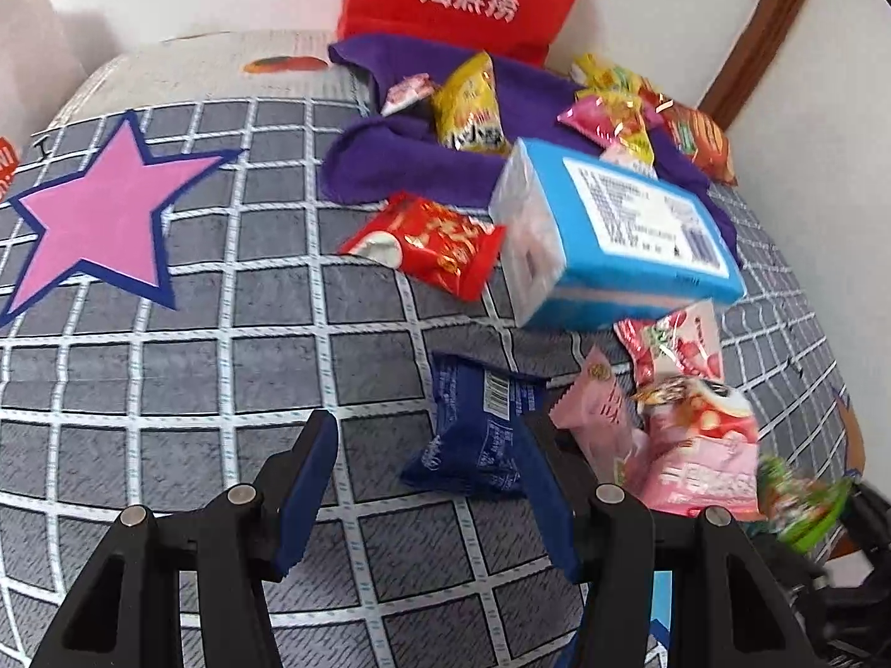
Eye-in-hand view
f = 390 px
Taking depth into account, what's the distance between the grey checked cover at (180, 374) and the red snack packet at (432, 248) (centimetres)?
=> 12.6
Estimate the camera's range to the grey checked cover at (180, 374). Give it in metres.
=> 0.137
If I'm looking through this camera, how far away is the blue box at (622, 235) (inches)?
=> 6.5
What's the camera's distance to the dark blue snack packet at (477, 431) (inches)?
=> 5.4
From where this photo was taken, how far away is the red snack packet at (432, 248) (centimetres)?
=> 17.8
